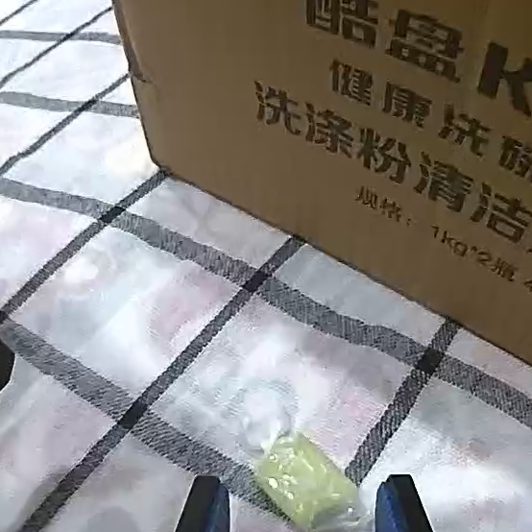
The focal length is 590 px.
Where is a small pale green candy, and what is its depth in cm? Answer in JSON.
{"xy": [301, 479], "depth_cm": 14.1}
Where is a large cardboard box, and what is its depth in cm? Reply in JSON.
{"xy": [503, 15], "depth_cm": 8.5}
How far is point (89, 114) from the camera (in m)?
0.222
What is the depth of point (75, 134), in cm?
21.6
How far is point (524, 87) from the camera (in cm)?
9.5
